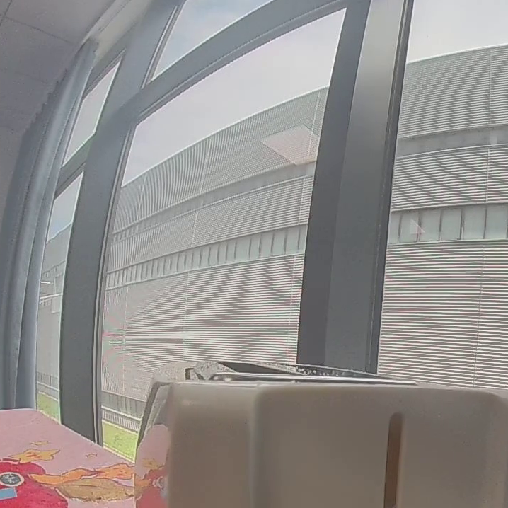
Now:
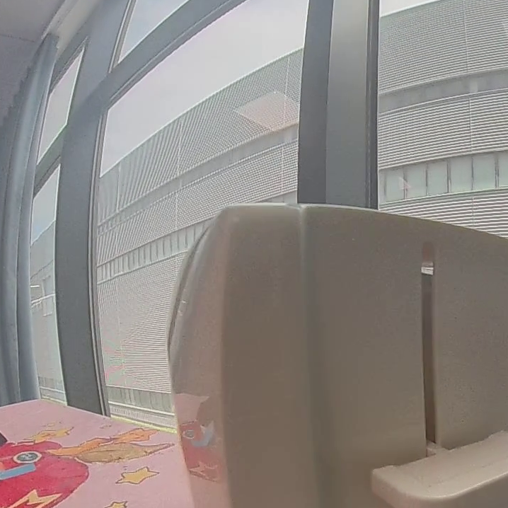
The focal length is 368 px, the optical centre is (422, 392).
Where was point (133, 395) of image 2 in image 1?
[129, 403]
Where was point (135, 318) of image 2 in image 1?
[137, 335]
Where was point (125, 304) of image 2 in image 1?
[129, 320]
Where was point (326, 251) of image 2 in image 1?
[279, 435]
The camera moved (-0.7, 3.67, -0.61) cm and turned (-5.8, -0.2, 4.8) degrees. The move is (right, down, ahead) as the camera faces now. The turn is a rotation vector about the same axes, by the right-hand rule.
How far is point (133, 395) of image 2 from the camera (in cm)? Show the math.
Match in image 1: (129, 403)
Lens distortion: too large to triangulate
Estimated depth ≈ 115.5 cm
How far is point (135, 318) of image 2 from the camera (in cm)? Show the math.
Match in image 1: (137, 335)
Lens distortion: too large to triangulate
Estimated depth ≈ 105.5 cm
